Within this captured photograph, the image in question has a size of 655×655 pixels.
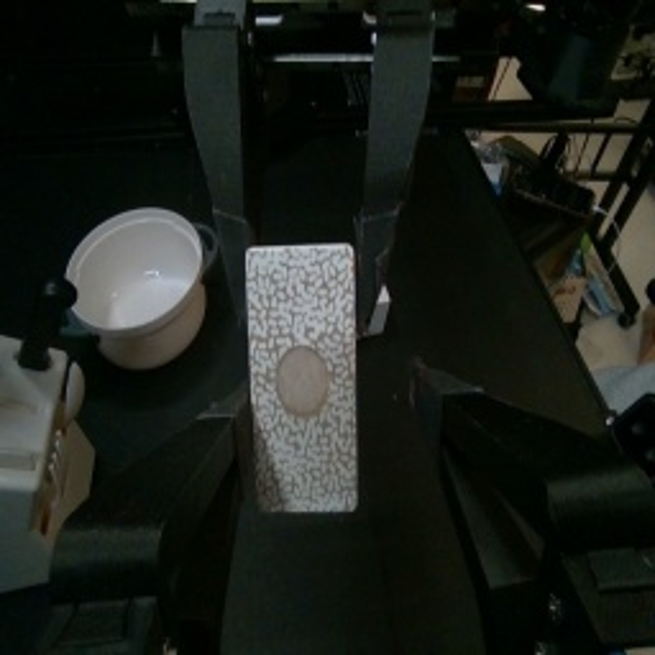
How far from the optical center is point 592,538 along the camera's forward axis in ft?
0.24

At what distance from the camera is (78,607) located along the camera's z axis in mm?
68

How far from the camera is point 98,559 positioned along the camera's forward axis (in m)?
0.07

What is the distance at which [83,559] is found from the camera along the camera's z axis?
69 millimetres

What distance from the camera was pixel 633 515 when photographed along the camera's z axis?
0.07 meters
